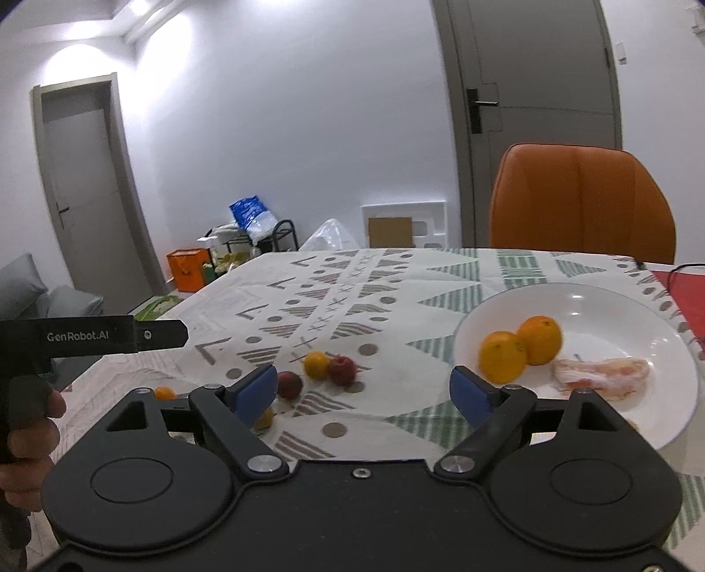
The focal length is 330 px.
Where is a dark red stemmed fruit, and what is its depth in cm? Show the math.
Pixel: (343, 370)
Endpoints: (339, 385), (346, 356)
Apparent size = sqrt((346 - 339)^2 + (385 - 356)^2) = 30 px
Actual size: about 2.5 cm
Distance = focal length * actual size / apparent size = 330 * 2.5 / 30 = 27.5 cm
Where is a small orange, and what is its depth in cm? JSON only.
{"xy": [160, 390], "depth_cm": 26.0}
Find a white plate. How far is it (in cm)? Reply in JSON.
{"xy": [603, 324], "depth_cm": 24.7}
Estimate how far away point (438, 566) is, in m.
0.03
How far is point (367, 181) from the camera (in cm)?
174.1
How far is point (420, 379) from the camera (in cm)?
26.2
